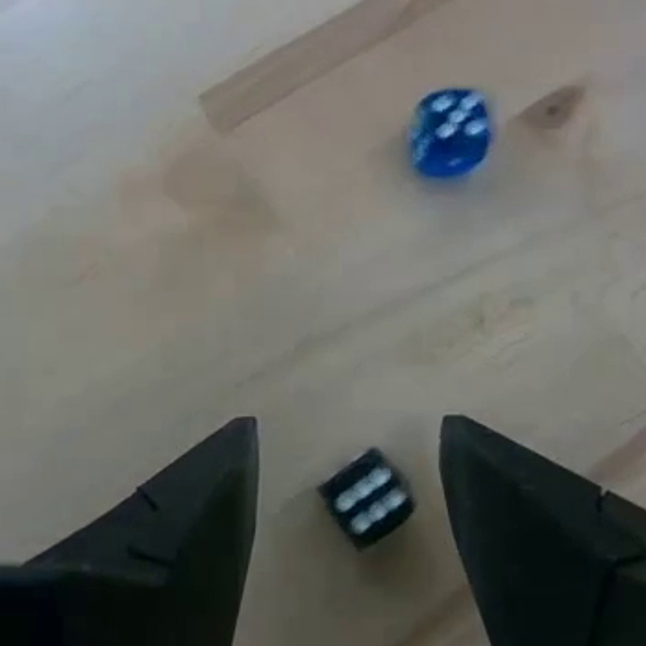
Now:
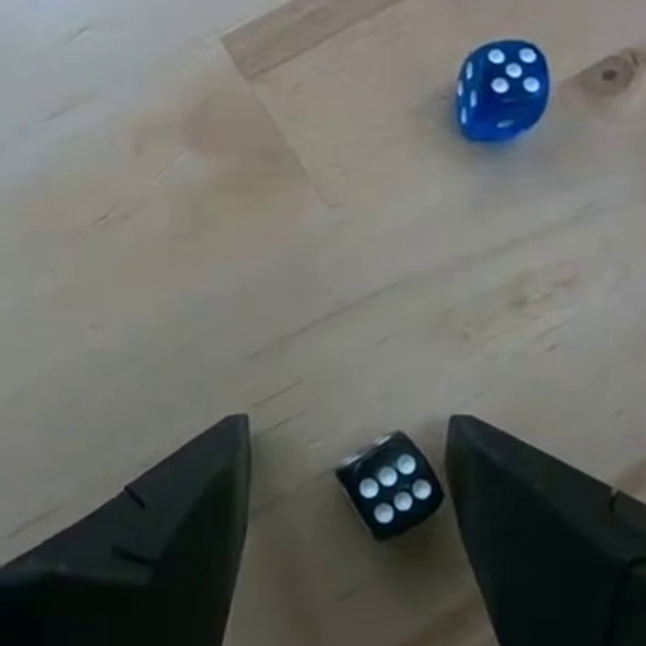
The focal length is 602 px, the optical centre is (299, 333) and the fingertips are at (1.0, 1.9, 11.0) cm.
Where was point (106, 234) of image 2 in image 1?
[97, 281]
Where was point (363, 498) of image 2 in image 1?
[341, 511]
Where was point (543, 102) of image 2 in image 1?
[486, 142]
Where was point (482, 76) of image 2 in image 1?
[427, 124]
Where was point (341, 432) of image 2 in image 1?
[323, 450]
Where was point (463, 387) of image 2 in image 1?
[435, 401]
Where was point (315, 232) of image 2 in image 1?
[287, 269]
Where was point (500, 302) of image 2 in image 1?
[461, 324]
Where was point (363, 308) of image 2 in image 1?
[336, 336]
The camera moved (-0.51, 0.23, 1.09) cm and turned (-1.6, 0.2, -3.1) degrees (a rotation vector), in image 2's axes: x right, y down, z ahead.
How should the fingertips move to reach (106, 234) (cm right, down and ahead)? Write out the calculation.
Same point in image 1: (97, 281)
Lens distortion: small
Corrected for the turn = (97, 281) rotated by (1.6, -0.2, 3.1) degrees = (98, 253)
Shift in y = 253 - 234 = 19 px
Pixels from centre = 253 - 333 = -80 px
Depth = (focal length · move down - pixels from centre · move ahead) / shift = (602 · 0.23 - (-80) · 1.09) / 19 = (138.46 - (-87.2)) / 19 = 225.66 / 19 = 11.9 cm
Right of the camera = (x - centre x) · depth / focal length = (106 - 299) · 11.9 / 602 = -3.8 cm
Down from the camera = (y - centre y) · depth / focal length = (234 - 333) · 11.9 / 602 = -2.0 cm
From the fingertips = (right, down, depth) - fingertips = (-3.8, -2.0, 11.9) - (1.0, 1.9, 11.0) = (-4.8, -3.9, 0.9) cm
Would the fingertips close on that exact spot? no
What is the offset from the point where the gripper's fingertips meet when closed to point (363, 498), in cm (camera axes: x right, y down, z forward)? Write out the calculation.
Same point in image 1: (341, 511)
Lens distortion: small
Corrected for the turn = (341, 511) rotated by (1.6, -0.2, 3.1) degrees = (329, 495)
Shift in x = 329 - 363 = -34 px
Pixels from centre = 329 - 299 = 30 px
Depth = (focal length · move right - pixels from centre · move ahead) / shift = (602 · (-0.51) - 30 · 1.09) / (-34) = (-307.02 - 32.7) / (-34) = -339.72 / (-34) = 10.0 cm
Right of the camera = (x - centre x) · depth / focal length = (363 - 299) · 10.0 / 602 = 1.1 cm
Down from the camera = (y - centre y) · depth / focal length = (498 - 333) · 10.0 / 602 = 2.7 cm
From the fingertips = (right, down, depth) - fingertips = (1.1, 2.7, 10.0) - (1.0, 1.9, 11.0) = (0.1, 0.8, -1.0) cm
Would the fingertips close on that exact spot? yes
